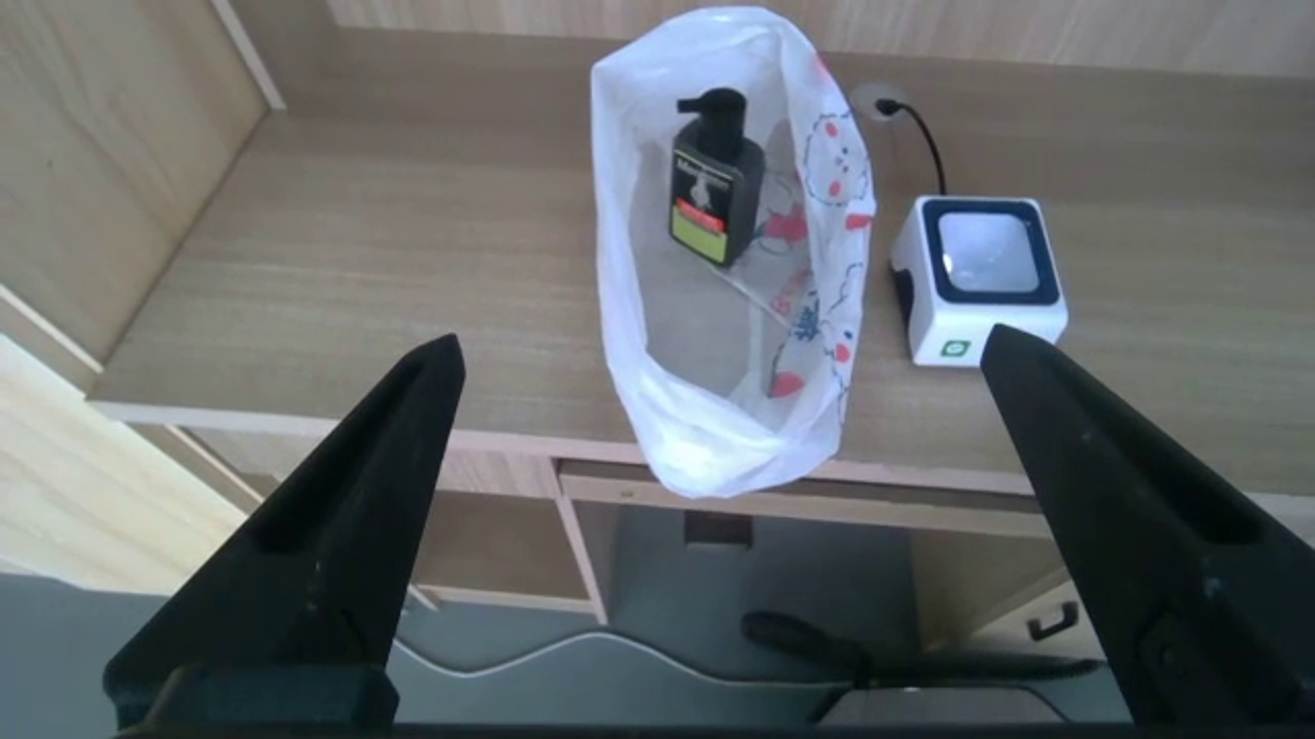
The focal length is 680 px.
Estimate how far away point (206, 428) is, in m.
0.501
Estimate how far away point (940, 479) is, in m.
0.445
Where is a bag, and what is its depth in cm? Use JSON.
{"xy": [720, 306], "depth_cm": 49.9}
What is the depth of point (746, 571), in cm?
106.5
